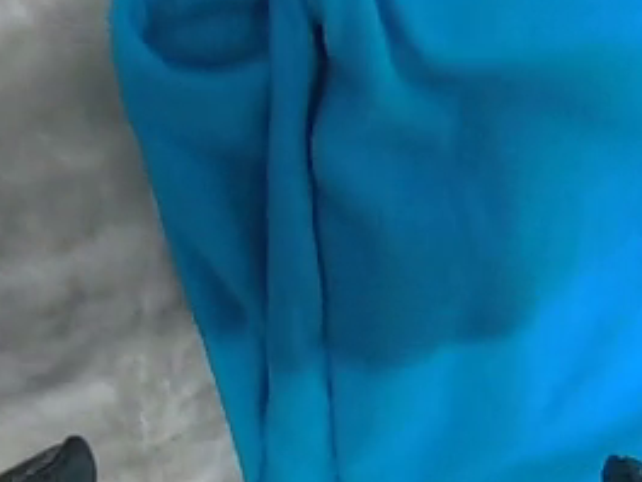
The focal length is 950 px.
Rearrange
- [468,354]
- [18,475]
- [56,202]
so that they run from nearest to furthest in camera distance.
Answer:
1. [18,475]
2. [56,202]
3. [468,354]

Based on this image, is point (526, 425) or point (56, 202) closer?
point (56, 202)

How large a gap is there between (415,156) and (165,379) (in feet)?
0.207

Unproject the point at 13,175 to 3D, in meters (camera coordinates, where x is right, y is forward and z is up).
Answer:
(-0.046, 0.149, 0.009)

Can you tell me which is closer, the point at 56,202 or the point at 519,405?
the point at 56,202

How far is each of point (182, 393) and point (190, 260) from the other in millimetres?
31

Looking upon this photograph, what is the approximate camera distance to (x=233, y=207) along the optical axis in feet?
0.519

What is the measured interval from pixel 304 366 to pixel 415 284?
25 millimetres

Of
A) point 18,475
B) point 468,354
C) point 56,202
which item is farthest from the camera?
point 468,354

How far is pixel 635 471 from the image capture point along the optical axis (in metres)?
0.129

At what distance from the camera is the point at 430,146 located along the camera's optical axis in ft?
0.511

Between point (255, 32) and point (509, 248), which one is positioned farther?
point (509, 248)

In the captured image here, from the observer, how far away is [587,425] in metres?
0.206

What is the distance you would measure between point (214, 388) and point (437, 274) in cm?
4.9

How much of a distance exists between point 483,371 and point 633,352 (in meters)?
0.042

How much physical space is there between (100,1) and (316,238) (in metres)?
0.048

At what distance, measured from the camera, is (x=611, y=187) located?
17.6 cm

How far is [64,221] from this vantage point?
15.5 centimetres

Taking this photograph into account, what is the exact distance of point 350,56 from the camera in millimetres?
141

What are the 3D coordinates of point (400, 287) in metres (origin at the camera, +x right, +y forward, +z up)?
(0.014, 0.167, -0.008)

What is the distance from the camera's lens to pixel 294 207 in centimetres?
15.5

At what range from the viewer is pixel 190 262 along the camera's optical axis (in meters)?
0.164

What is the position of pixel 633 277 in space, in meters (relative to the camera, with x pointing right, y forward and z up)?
(0.064, 0.191, -0.007)
